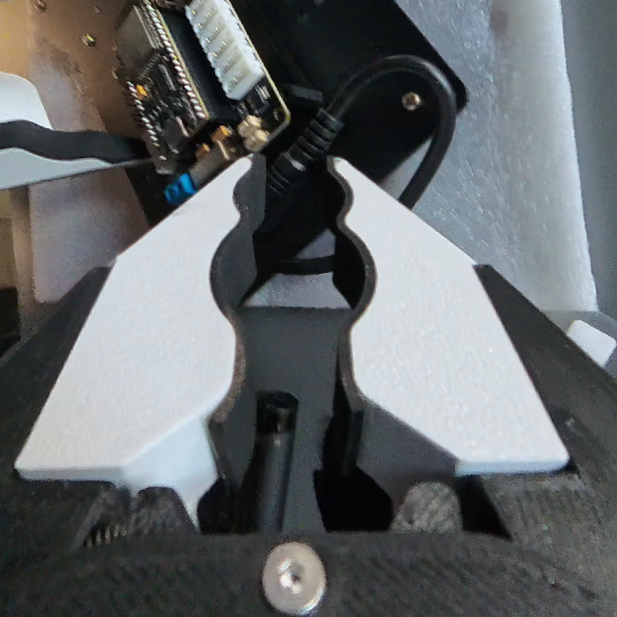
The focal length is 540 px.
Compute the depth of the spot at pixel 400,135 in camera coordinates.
It's roughly 14.7 cm from the lens.
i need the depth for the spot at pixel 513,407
Close to 7.4 cm.
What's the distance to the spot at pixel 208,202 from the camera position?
Its depth is about 10.9 cm.
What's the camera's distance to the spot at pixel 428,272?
9.4 cm or so.
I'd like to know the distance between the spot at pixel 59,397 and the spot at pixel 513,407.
My estimate is 6.0 cm.
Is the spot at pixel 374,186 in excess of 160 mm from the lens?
nope
